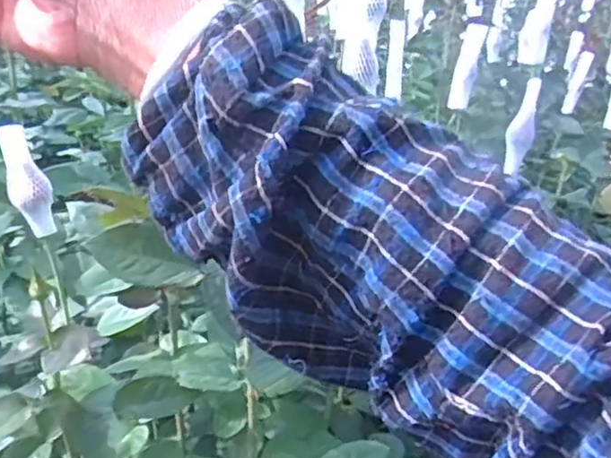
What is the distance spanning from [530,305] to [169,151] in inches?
5.30

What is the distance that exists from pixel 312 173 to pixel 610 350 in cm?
11.1

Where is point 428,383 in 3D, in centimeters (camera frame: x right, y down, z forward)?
(4.1, 5.2, 22.8)

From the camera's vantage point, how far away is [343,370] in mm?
286

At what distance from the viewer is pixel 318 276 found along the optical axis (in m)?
0.255

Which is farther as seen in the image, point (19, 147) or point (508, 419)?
point (19, 147)

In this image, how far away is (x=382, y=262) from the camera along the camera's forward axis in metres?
0.225

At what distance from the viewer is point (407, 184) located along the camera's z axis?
0.227 m

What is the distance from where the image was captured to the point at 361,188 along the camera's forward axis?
0.230 m

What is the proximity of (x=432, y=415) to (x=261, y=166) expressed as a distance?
3.98 inches

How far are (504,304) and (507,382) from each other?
25mm

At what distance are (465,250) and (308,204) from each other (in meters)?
0.056

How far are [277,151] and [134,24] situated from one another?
3.20 inches

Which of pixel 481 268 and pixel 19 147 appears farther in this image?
pixel 19 147

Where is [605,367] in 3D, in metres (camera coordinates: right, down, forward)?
(0.088, 0.041, 0.198)

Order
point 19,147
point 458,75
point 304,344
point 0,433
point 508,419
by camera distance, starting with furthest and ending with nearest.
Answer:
point 458,75
point 19,147
point 0,433
point 304,344
point 508,419

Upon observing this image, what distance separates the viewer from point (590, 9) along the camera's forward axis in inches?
85.08

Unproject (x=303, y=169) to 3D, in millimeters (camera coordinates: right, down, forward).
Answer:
(-1, -21, 241)

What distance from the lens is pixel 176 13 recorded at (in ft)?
0.821

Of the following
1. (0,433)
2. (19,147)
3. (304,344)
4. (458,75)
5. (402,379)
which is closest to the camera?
(402,379)

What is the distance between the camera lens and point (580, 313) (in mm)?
213

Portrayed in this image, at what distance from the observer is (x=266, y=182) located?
0.221m

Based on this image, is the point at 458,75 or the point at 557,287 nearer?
the point at 557,287
